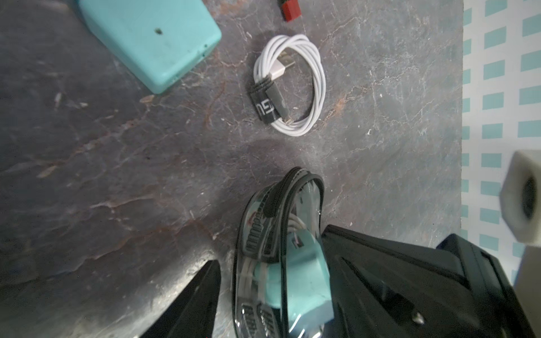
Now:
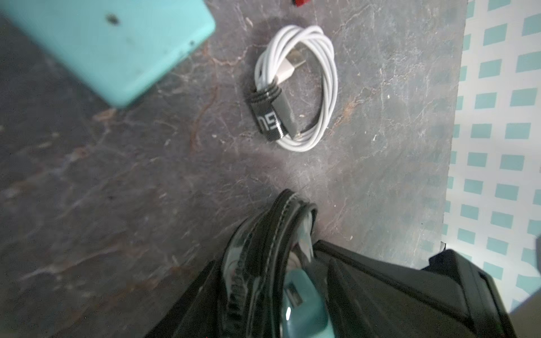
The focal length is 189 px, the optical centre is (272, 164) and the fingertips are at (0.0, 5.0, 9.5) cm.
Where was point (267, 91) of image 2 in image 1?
[262, 83]
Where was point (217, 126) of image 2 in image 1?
[224, 112]
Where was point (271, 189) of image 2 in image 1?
[270, 167]
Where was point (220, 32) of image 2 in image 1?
[227, 42]
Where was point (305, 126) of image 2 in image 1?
[299, 116]
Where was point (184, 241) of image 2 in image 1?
[199, 199]
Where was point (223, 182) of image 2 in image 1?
[230, 156]
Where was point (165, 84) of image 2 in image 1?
[187, 79]
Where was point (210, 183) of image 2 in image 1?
[219, 156]
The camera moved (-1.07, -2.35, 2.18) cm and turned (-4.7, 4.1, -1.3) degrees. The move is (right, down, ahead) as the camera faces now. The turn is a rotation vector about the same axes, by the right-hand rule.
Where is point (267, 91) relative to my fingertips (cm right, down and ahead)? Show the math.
Match in image 1: (262, 83)
Lens distortion: small, but non-square pixels can throw off triangulation
Depth ≈ 8.7 cm
Right of the camera ≈ -0.2 cm
Down from the camera ≈ -3.1 cm
From the fingertips = (right, down, depth) − fingertips = (-0.2, -3.1, 8.7) − (0.0, 5.0, 9.5) = (-0.2, -8.1, -0.8) cm
Is that point where the fingertips would close? no
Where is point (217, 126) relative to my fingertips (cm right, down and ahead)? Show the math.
Match in image 1: (224, 112)
Lens distortion: small
Without the rotation = (224, 112) rotated by (4.7, -4.1, 1.3) degrees = (209, 92)
Shift in y = 92 − 126 = -34 px
Pixels from centre = 92 − 164 = -72 px
Depth = (focal length × move down − pixels from centre × move ahead) / shift = (189 × (-2.35) − (-72) × 2.18) / (-34) = (-444.15 − (-156.96)) / (-34) = -287.19 / (-34) = 8.4 cm
Right of the camera = (x − centre x) × depth / focal length = (217 − 272) × 8.4 / 189 = -2.4 cm
Down from the camera = (y − centre y) × depth / focal length = (126 − 164) × 8.4 / 189 = -1.7 cm
From the fingertips = (right, down, depth) − fingertips = (-2.4, -1.7, 8.4) − (0.0, 5.0, 9.5) = (-2.4, -6.7, -1.1) cm
Is that point where the fingertips would close? no
